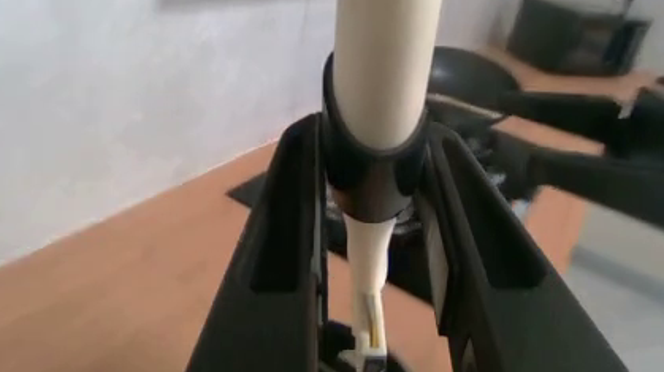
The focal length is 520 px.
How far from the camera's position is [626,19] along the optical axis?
1.498 metres

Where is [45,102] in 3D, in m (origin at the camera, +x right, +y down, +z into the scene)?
(-0.352, -0.103, 0.629)

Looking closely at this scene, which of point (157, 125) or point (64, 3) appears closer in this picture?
point (64, 3)

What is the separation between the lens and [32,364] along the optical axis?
0.531 metres

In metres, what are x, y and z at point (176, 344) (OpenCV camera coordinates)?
(-0.174, 0.177, 0.587)

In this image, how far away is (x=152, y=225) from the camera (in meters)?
0.767

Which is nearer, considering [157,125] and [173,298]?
[173,298]

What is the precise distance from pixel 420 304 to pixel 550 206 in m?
0.356

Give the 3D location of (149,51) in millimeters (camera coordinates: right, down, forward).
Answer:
(-259, -192, 726)

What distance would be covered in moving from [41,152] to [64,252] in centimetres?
13.3

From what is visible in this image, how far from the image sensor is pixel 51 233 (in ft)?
2.356

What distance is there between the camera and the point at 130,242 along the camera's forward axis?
71.9 cm

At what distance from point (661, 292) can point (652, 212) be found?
6.998 feet

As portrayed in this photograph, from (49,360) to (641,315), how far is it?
2022mm

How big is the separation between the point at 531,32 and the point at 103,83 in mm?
1353

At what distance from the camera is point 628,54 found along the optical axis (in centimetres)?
156.5

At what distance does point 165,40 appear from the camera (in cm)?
73.5

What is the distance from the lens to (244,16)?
32.05 inches

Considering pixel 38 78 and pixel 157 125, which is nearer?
pixel 38 78

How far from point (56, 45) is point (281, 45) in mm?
394

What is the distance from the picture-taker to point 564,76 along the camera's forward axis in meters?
1.563
